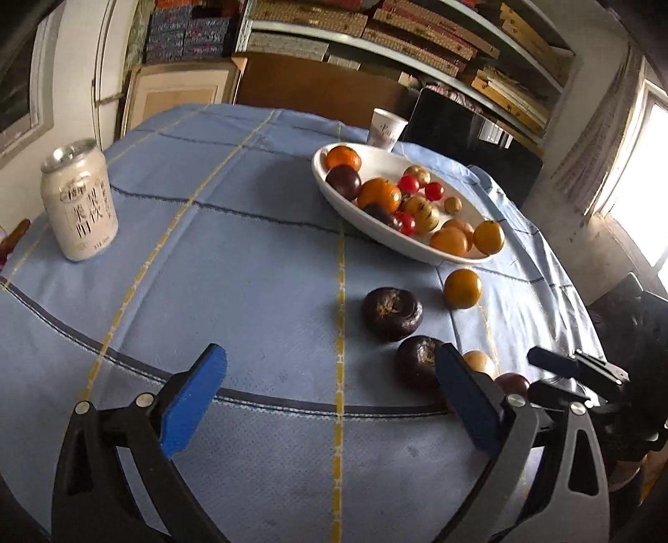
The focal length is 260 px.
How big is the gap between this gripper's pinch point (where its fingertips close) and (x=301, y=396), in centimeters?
4.2

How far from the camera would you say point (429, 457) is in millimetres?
127

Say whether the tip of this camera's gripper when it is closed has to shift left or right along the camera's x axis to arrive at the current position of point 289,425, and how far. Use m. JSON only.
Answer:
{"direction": "left", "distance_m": 0.023}

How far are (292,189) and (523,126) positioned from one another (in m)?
1.703

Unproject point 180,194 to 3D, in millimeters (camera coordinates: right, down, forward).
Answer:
(-157, -85, 227)

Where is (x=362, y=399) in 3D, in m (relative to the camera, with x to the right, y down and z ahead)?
(0.020, 0.078, 0.149)

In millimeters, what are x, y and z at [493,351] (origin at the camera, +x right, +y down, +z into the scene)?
(158, 74, 204)

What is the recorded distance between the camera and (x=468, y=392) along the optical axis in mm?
78

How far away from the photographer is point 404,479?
4.50 inches

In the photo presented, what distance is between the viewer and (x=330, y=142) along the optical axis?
44.1 cm

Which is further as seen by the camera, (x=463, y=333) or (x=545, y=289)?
(x=545, y=289)

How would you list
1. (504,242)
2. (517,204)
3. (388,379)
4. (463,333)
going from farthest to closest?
1. (517,204)
2. (504,242)
3. (463,333)
4. (388,379)

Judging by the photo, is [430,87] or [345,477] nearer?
[345,477]

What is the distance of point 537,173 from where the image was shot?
3.821 ft

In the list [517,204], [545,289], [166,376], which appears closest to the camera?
[166,376]

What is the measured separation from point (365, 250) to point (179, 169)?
0.245 metres

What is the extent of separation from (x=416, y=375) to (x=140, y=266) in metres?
0.218

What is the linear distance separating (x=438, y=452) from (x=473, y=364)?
65mm

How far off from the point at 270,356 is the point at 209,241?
11.2cm

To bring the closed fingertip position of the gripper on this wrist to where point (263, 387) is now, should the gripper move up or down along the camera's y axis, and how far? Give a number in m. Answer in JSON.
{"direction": "down", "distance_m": 0.031}

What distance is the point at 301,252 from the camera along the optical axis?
0.219 meters

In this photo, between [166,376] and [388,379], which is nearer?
[166,376]

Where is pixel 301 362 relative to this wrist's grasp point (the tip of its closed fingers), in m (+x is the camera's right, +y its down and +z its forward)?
(-0.018, 0.020, 0.024)

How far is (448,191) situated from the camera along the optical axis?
1.220 ft

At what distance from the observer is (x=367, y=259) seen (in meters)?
0.238

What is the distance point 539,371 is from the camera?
20.2 centimetres

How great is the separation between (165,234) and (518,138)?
1.772 m
